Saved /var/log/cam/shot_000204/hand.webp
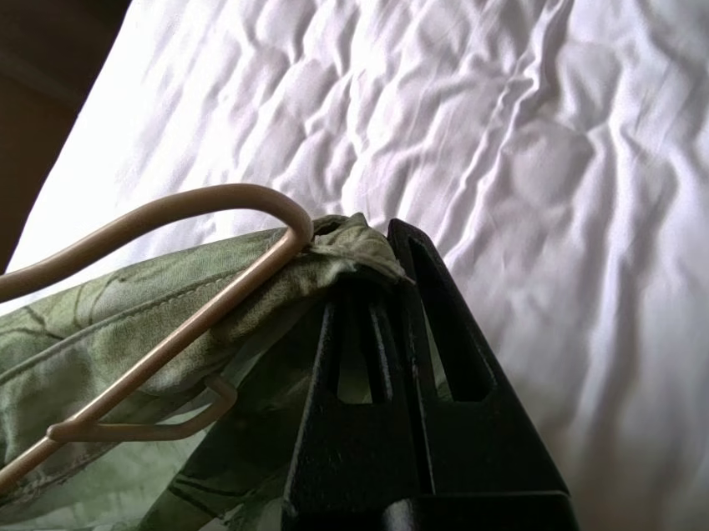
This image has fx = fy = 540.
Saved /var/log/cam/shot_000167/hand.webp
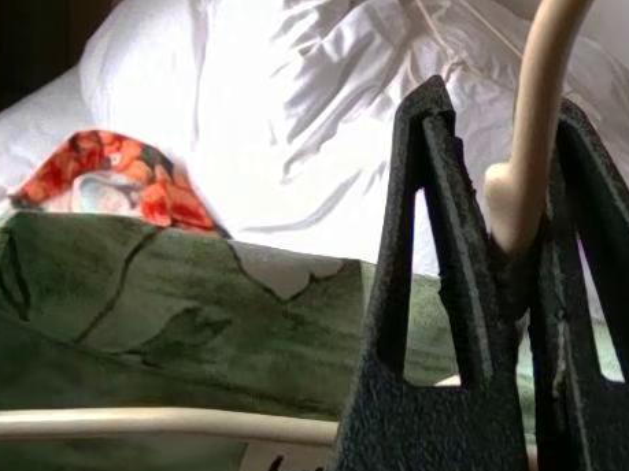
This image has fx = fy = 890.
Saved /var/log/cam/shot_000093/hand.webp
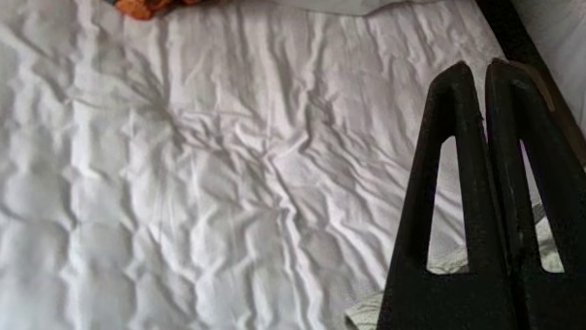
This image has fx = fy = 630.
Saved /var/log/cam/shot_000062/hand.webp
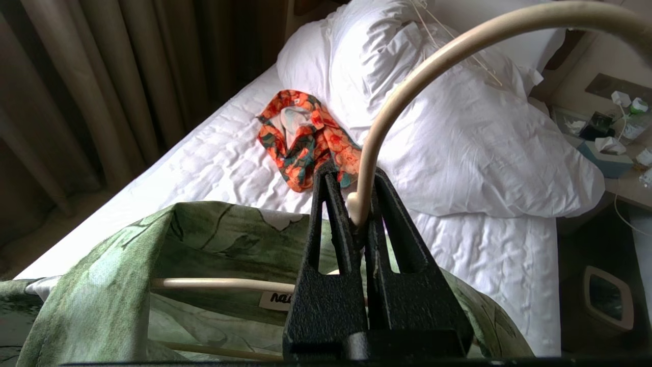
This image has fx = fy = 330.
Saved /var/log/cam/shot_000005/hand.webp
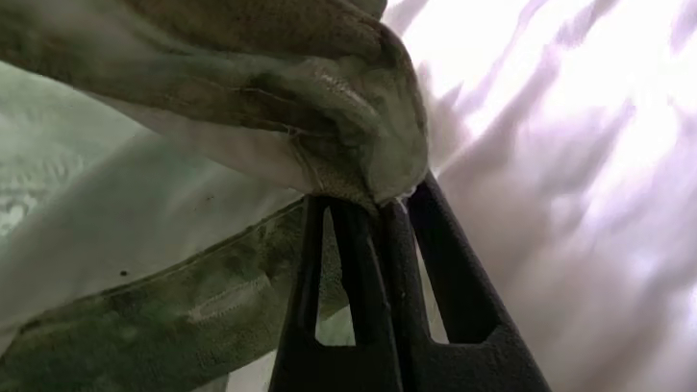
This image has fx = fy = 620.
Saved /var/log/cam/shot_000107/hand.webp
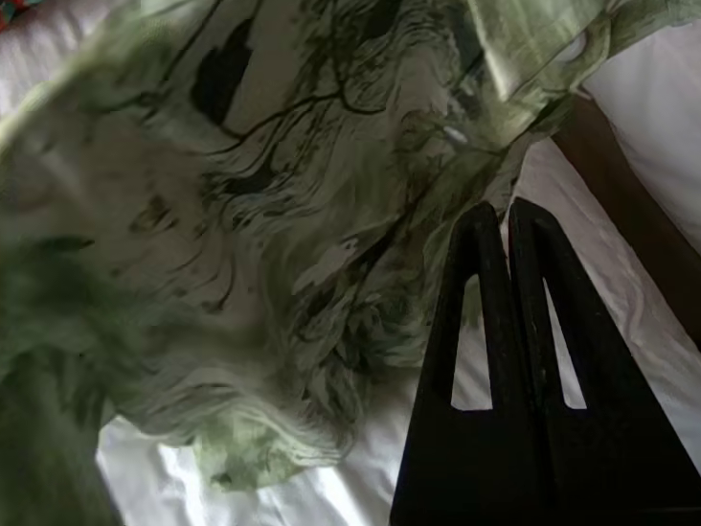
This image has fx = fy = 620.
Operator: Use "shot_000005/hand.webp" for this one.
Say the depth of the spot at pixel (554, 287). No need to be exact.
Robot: 288 millimetres
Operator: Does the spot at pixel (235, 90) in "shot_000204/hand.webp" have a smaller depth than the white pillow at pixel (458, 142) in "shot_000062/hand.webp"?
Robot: Yep
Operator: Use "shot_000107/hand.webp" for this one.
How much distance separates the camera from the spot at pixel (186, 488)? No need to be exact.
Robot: 618 millimetres
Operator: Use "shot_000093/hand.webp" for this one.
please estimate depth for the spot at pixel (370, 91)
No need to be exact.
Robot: 1056 millimetres
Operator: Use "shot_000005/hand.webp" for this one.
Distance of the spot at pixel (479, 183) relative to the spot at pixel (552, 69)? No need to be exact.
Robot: 65 millimetres
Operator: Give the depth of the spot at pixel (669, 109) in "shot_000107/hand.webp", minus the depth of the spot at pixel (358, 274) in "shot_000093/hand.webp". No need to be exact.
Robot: 455 millimetres
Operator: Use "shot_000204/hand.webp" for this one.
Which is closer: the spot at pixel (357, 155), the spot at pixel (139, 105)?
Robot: The spot at pixel (357, 155)
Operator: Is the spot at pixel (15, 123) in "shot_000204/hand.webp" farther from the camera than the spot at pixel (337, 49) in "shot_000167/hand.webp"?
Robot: Yep
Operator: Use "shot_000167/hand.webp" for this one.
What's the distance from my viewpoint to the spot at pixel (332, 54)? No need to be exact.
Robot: 1047 millimetres
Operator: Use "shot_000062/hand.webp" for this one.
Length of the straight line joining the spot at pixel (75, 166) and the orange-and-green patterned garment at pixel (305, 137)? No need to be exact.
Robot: 1110 millimetres
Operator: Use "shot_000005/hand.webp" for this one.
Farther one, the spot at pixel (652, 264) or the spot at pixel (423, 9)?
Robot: The spot at pixel (423, 9)
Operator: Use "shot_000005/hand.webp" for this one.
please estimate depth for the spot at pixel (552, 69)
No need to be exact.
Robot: 299 millimetres
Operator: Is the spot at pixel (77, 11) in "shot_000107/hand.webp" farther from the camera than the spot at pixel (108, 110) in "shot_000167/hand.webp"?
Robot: Nope
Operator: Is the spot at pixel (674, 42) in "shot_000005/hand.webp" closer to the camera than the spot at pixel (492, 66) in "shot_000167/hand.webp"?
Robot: Yep
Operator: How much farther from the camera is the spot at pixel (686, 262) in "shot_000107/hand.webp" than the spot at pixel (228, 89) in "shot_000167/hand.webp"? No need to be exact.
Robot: 344 millimetres
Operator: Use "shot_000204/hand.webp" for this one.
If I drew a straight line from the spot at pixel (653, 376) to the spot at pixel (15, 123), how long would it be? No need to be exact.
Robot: 1467 millimetres
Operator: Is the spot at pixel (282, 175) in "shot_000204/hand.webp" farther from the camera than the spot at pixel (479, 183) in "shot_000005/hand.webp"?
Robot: Yep
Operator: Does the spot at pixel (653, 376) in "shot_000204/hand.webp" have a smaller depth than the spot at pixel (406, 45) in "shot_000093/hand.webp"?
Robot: Yep
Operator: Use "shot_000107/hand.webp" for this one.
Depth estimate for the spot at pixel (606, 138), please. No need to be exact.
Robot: 1541 millimetres
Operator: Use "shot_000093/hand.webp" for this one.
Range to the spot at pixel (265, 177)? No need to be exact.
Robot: 862 millimetres
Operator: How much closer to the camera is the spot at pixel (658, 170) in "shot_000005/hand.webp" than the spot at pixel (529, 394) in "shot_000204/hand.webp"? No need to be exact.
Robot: 80 millimetres
